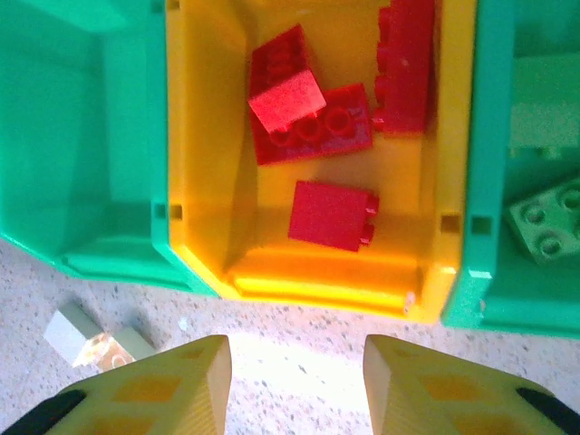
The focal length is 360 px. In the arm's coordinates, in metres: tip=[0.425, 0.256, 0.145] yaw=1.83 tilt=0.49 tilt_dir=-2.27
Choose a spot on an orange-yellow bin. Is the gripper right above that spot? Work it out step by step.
Orange-yellow bin: at (208, 136)
Going straight down, the gripper lands at: (348, 278)
Offset right in the image ≈ -0.063 m
Offset up in the image ≈ 0.071 m
Image right, in the arm's axes = (cos(yaw), sin(yaw)) = (cos(1.83), sin(1.83)) = (-0.256, 0.967)
Image up, in the arm's axes = (-sin(yaw), cos(yaw)) = (-0.967, -0.256)
Move = offset right × image right + offset up × image up = -0.063 × (-0.256, 0.967) + 0.071 × (-0.967, -0.256) = (-0.053, -0.079) m
New position = tip + move = (0.425, 0.256) + (-0.053, -0.079) = (0.372, 0.177) m
Length of the move = √((-0.053)² + (-0.079)²) = 0.095 m
Lined up (within 0.02 m)? 0.095 ≥ 0.02, so no
